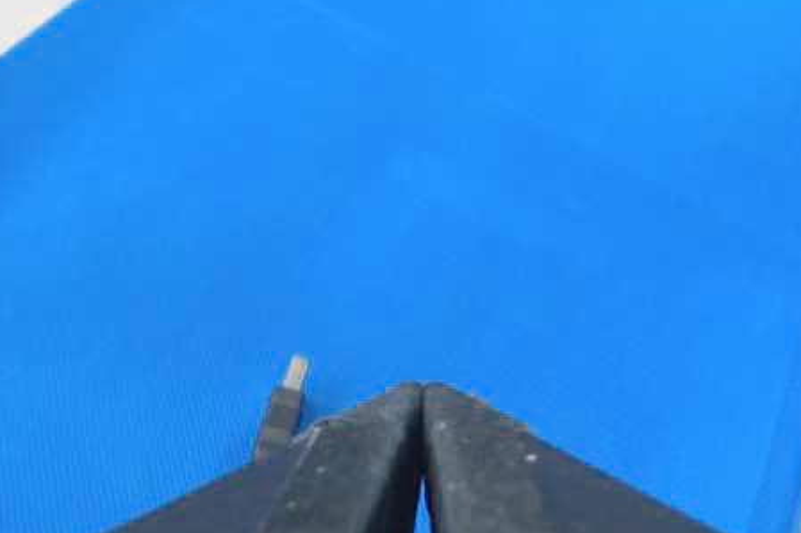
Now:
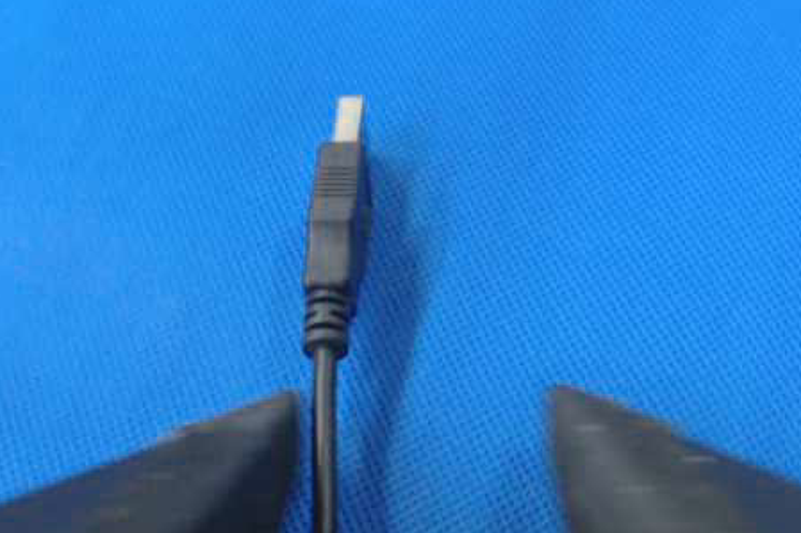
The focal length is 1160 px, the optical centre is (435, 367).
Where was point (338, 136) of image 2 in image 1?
[286, 384]
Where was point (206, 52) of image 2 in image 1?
[197, 288]
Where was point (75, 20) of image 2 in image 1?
[105, 237]
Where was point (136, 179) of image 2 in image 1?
[129, 369]
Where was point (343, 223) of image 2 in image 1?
[282, 446]
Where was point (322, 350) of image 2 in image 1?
hidden
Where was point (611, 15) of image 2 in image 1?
[486, 337]
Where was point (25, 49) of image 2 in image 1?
[64, 249]
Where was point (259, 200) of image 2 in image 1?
[216, 408]
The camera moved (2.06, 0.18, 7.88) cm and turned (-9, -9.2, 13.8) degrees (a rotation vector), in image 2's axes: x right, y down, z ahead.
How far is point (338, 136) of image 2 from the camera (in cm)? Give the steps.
Same point in image 1: (286, 384)
Lens distortion: small
With the camera's turn undone = (286, 384) rotated by (9, 9.2, -13.8) degrees = (458, 215)
Disparity in x = 458 - 338 = 120 px
Pixels from centre = 458 - 435 = 23 px
Depth = (focal length * move right - pixels from centre * move ahead) / disparity = (1160 * 2.06 - 23 * 7.88) / 120 = (2389.6 - 181.24) / 120 = 2208.36 / 120 = 18.4 cm
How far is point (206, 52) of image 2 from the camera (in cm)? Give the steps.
Same point in image 1: (197, 288)
Lens distortion: small
With the camera's turn undone = (197, 288) rotated by (9, 9.2, -13.8) degrees = (349, 144)
Disparity in x = 349 - 206 = 143 px
Pixels from centre = 349 - 435 = -86 px
Depth = (focal length * move right - pixels from centre * move ahead) / disparity = (1160 * 2.06 - (-86) * 7.88) / 143 = (2389.6 - (-677.68)) / 143 = 3067.28 / 143 = 21.4 cm
